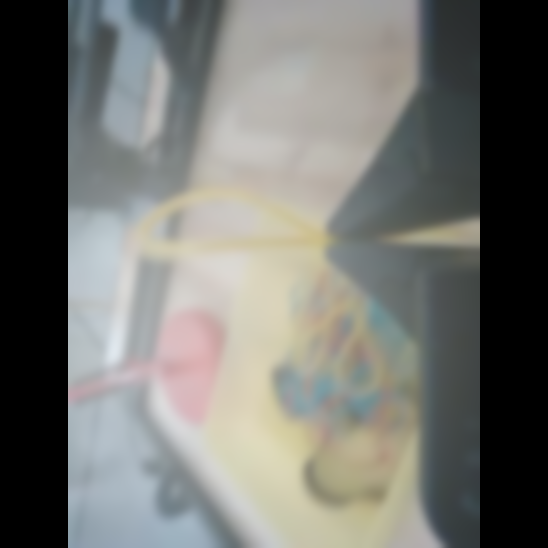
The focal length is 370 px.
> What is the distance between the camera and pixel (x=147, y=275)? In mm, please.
588 millimeters
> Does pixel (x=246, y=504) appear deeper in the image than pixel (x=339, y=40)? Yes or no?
yes
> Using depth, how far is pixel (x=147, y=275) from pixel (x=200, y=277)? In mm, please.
133 millimeters
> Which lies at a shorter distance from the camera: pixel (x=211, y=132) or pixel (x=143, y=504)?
pixel (x=211, y=132)
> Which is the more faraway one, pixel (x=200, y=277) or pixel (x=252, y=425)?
pixel (x=200, y=277)
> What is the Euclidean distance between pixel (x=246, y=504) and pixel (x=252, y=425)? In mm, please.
97 millimeters
